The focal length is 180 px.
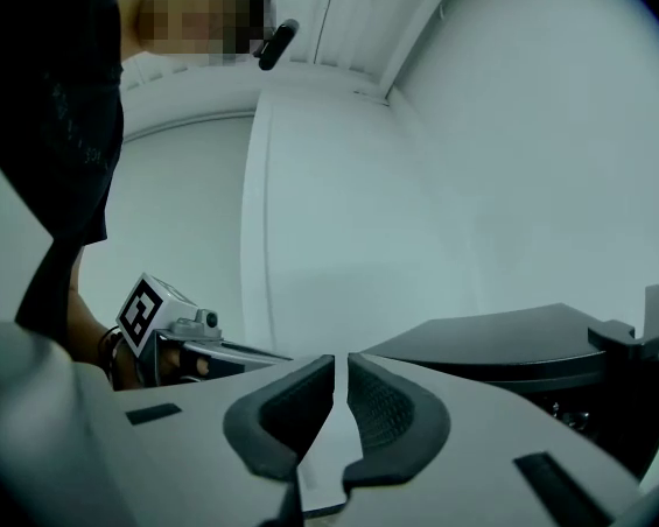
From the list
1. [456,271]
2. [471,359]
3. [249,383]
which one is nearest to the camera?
[249,383]

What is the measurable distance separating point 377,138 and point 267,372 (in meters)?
1.304

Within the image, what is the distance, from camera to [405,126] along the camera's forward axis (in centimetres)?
102.7

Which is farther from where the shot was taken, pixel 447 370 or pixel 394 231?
pixel 394 231

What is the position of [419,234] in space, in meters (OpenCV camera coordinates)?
(0.470, -0.154, 0.851)

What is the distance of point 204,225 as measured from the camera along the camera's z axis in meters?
0.828

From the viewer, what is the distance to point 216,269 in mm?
787

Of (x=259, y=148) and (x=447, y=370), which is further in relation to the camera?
(x=259, y=148)

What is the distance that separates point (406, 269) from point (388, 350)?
607mm

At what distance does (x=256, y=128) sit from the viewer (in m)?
0.831

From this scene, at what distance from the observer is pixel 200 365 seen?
135 millimetres

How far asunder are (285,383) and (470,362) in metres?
0.212

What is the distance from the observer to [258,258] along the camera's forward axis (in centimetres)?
67.6

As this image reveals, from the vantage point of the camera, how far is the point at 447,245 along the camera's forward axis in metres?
0.821

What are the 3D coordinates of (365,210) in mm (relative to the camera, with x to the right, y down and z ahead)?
(173, -259, 823)

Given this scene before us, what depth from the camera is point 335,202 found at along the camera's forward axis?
0.804 m

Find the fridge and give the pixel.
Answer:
[520,345]

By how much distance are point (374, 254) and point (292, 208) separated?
0.423m
